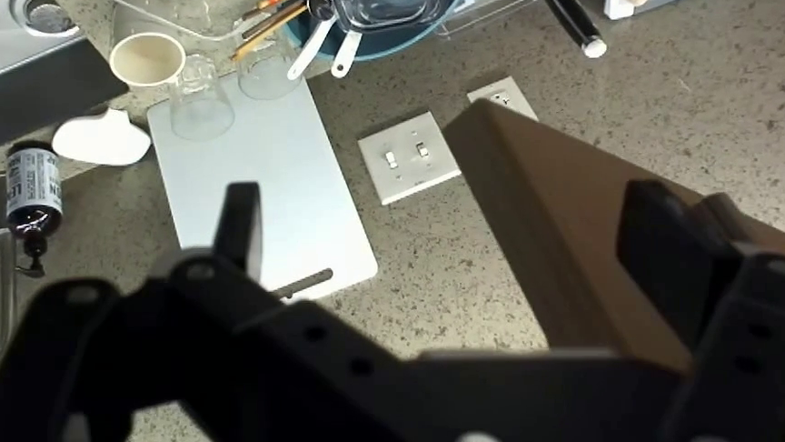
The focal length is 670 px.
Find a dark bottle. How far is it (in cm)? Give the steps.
Position in the image: (31, 159)
Edge pixels: (34, 141), (34, 276)
Span in pixels = 276 - 141 = 135 px
Actual span ≈ 20.1 cm
Distance = focal length · actual span / span in pixels = 670 · 20.1 / 135 = 99.8 cm
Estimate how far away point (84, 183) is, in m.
1.070
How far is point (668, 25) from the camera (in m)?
0.950
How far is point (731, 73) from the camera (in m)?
0.890
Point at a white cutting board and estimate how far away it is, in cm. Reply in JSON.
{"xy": [273, 150], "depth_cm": 93.8}
